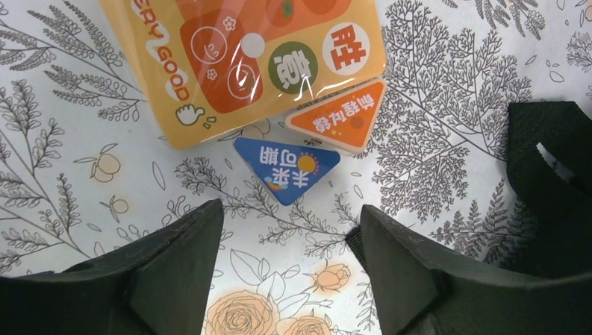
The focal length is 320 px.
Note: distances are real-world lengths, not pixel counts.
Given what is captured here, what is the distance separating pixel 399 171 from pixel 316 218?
5.1 centimetres

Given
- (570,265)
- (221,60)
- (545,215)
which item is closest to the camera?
(221,60)

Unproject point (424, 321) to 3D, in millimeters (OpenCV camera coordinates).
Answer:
(31, 38, 78)

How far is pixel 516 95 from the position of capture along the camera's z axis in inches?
6.94

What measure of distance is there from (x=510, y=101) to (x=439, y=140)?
46mm

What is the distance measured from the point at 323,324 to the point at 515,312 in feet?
0.513

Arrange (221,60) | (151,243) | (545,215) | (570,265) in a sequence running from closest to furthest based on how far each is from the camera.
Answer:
(151,243) → (221,60) → (570,265) → (545,215)

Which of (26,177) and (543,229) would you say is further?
(543,229)

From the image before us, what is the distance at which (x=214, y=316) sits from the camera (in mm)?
171

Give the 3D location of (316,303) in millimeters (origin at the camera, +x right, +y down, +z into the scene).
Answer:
(12, 78, 183)

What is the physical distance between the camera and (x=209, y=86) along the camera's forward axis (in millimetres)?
134

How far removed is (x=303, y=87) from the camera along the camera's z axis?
0.143 meters

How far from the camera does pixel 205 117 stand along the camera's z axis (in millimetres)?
137

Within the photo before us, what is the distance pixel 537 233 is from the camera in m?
0.204

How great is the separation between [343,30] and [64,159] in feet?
0.438

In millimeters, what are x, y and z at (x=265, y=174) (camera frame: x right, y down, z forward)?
(-14, 3, 143)

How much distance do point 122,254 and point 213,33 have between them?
0.293 feet

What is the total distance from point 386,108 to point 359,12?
0.048 metres

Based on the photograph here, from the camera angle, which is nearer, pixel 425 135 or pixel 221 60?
pixel 221 60

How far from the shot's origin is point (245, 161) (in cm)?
14.5

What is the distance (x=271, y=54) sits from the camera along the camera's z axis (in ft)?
0.445

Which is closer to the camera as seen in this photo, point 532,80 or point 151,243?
point 151,243

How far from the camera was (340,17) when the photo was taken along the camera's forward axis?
0.450 ft
